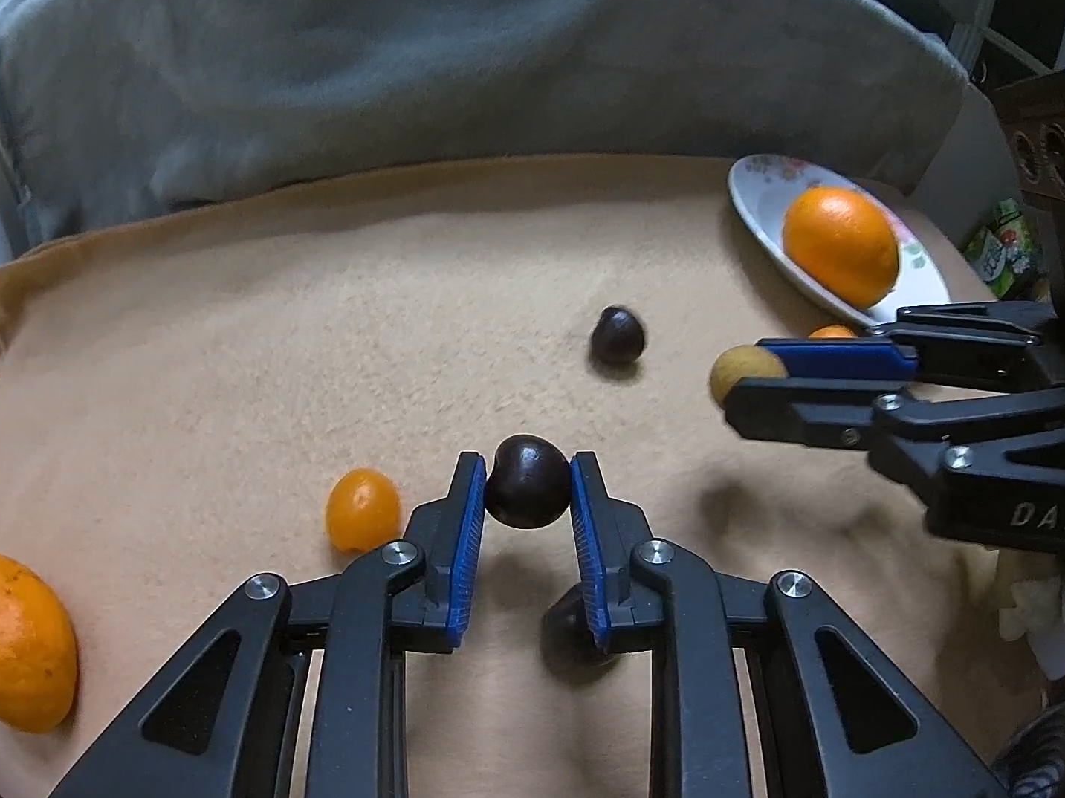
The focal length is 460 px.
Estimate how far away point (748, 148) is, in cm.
28.9
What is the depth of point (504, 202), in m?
0.245
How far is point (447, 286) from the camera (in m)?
0.206
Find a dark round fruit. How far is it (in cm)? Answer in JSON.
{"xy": [526, 492], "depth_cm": 11.0}
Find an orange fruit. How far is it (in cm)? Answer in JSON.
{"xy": [840, 238], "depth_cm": 19.0}
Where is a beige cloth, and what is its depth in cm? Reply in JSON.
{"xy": [166, 419], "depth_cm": 14.6}
